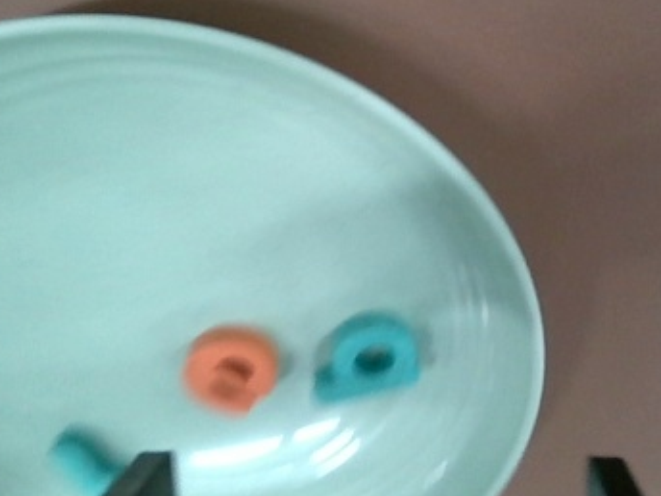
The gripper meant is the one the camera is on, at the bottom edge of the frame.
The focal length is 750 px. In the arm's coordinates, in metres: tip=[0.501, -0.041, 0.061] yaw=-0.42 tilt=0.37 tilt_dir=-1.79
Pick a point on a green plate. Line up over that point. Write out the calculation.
Green plate: pixel (58, 195)
Spot straight below the gripper: (381, 340)
Gap right in the image: about -0.078 m
Gap up in the image: about 0.049 m
Image right, in the arm's axes = (cos(yaw), sin(yaw)) = (cos(-0.42), sin(-0.42)) = (0.913, -0.408)
Image up, in the arm's axes = (-sin(yaw), cos(yaw)) = (0.408, 0.913)
Move = gap right * image right + gap up * image up = -0.078 * (0.913, -0.408) + 0.049 * (0.408, 0.913) = (-0.051, 0.077) m
New position = tip + move = (0.501, -0.041) + (-0.051, 0.077) = (0.450, 0.036) m
Length of the move = sqrt((-0.051)^2 + 0.077^2) = 0.092 m
Already lined up (within 0.02 m)? 0.092 >= 0.02, so no
